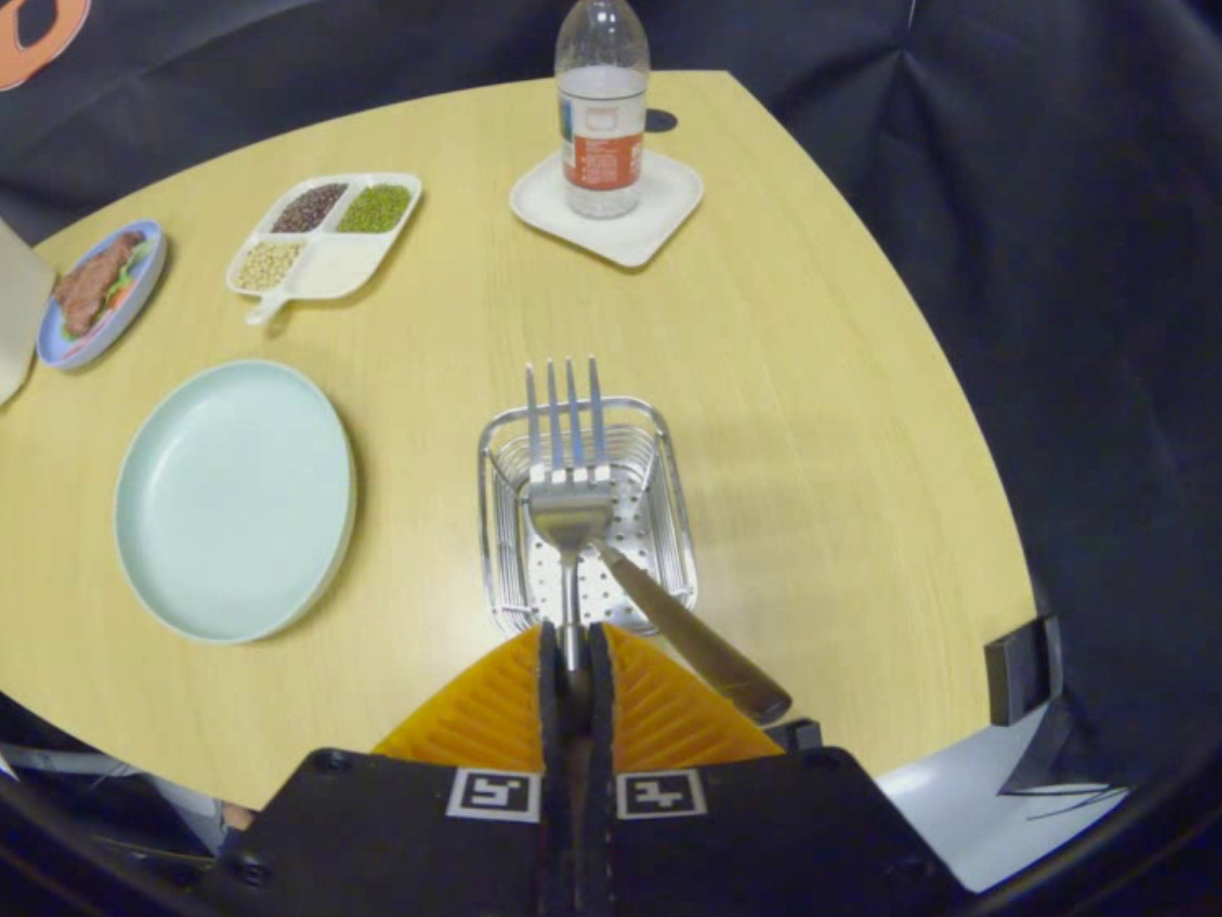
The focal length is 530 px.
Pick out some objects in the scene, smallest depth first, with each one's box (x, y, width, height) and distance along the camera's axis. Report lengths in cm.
1. metal wire basket: [477, 395, 220, 240]; 26.0 cm
2. light blue plate: [115, 361, 241, 282]; 29.0 cm
3. white divided tray: [226, 172, 196, 153]; 38.2 cm
4. white square plate: [510, 151, 194, 118]; 42.3 cm

